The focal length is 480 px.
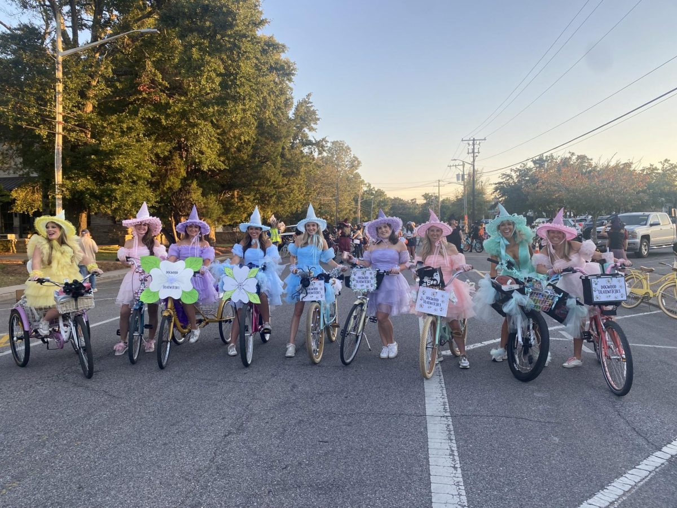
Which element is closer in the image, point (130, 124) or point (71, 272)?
point (71, 272)

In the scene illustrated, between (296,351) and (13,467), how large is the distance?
3.60 meters

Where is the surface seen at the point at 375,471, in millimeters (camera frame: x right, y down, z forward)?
(257, 1513, 3326)

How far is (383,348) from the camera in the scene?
623cm

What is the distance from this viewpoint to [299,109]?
41.2 m

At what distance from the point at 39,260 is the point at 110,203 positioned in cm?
1397

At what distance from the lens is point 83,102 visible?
698 inches

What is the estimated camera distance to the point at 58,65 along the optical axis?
15.7 meters

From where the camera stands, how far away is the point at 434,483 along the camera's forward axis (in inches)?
125

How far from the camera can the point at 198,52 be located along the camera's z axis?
17750 mm

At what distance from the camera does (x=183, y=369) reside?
226 inches

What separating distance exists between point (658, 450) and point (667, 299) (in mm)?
7365

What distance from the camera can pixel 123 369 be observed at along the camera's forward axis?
5.70 metres

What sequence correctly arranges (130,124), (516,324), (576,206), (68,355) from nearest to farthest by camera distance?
(516,324)
(68,355)
(130,124)
(576,206)

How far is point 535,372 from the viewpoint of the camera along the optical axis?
5.02 m

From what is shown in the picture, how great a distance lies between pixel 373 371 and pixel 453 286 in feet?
4.71

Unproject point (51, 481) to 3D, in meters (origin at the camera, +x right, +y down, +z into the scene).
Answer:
(-1.94, 1.53, 3.22)

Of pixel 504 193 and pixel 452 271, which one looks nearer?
pixel 452 271

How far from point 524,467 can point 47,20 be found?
22250mm

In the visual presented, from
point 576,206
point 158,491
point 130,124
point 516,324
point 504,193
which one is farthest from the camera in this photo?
point 504,193

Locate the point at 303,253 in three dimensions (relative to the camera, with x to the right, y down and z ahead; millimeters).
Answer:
(-461, -4, 6348)

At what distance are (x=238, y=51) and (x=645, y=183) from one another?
29.9 m

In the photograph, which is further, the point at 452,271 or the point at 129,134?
the point at 129,134
